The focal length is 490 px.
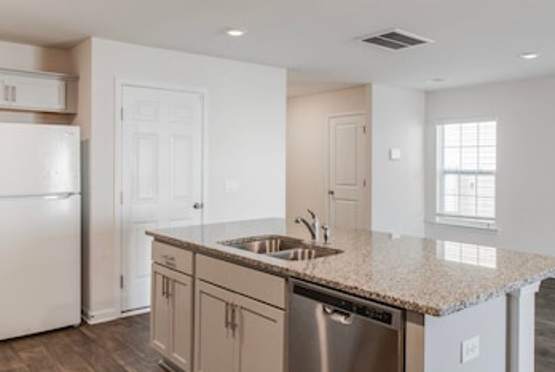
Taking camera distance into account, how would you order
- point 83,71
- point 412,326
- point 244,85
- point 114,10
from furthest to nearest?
point 244,85, point 83,71, point 114,10, point 412,326

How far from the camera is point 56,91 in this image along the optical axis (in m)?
4.34

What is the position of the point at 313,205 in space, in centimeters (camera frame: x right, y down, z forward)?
(54, 27, 731)

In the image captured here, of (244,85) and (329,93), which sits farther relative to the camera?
(329,93)

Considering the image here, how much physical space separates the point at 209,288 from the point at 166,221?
6.62ft

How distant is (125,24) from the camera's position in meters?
3.78

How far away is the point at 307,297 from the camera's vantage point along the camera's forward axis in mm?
2109

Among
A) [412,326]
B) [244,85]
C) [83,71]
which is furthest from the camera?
[244,85]

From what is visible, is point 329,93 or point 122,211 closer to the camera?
point 122,211

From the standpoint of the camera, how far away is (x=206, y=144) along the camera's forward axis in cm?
484

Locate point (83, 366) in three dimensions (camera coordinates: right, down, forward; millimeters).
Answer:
(-1290, 1197, 3351)

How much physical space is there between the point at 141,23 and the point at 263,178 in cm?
216

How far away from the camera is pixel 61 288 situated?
4.02 m

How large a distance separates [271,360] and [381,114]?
473 cm

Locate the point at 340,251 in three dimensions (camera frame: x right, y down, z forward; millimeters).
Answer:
(337, 345, 2631)

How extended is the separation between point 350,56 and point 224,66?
127 centimetres

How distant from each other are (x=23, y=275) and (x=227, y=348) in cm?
209

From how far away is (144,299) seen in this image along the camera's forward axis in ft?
14.9

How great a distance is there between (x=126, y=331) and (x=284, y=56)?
288 cm

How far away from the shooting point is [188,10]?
341cm

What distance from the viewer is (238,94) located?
5.10 metres

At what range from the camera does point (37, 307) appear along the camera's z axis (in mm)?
3915
